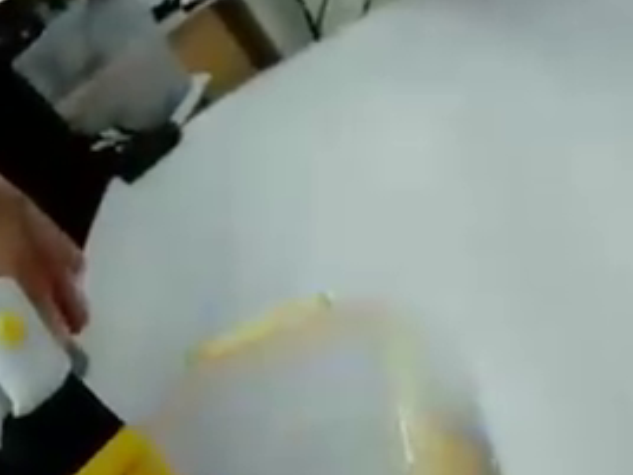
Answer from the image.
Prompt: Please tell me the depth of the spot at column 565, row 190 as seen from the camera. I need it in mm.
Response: 230

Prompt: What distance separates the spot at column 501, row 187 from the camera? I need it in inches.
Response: 10.0

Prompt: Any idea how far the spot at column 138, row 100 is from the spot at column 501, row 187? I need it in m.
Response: 0.944

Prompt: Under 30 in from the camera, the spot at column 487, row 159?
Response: Yes.

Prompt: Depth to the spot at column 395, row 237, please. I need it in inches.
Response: 10.7

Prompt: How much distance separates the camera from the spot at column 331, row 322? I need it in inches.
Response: 10.0

